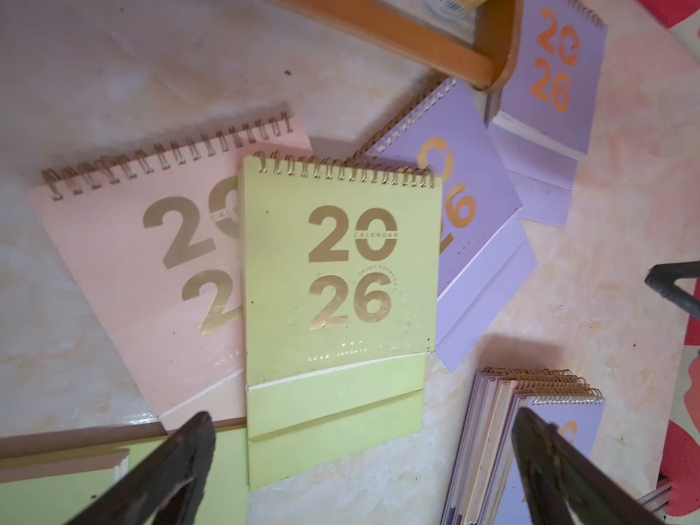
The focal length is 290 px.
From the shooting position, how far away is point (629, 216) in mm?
402

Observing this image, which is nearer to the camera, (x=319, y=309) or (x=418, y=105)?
(x=319, y=309)

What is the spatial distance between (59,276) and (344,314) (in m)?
0.17

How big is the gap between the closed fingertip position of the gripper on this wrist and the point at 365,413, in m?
0.16

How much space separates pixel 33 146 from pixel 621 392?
715 millimetres

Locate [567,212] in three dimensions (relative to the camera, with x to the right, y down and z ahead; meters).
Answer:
(0.257, -0.055, 0.336)

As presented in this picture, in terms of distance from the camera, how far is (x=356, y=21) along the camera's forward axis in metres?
0.19

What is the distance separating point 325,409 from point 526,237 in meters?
0.26

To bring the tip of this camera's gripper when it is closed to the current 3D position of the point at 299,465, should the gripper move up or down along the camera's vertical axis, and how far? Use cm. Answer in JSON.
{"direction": "down", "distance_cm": 9.5}

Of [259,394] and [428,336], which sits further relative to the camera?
[428,336]

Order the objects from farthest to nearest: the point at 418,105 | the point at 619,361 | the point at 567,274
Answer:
1. the point at 619,361
2. the point at 567,274
3. the point at 418,105

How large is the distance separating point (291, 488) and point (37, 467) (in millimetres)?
158

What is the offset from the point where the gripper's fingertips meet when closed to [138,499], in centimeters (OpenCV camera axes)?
(-5.0, 0.0, -2.9)

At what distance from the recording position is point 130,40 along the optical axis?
0.547ft

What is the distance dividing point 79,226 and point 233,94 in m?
0.11

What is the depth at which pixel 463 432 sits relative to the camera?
12.17 inches

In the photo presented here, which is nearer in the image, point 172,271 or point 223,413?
point 172,271

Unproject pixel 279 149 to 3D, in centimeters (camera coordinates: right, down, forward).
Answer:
(-4.6, -7.0, 19.3)

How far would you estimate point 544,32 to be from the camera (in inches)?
10.84

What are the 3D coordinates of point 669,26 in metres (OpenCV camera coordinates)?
(0.485, -0.335, 0.422)

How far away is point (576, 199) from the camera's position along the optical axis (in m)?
0.35

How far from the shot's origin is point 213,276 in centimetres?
18.5

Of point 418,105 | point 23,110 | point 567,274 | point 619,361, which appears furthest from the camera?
point 619,361

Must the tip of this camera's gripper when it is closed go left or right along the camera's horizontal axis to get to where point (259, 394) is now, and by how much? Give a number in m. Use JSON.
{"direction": "left", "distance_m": 0.062}

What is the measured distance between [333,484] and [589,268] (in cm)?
39.2

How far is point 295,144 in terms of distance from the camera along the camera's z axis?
0.648ft

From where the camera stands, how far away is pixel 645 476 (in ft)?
1.76
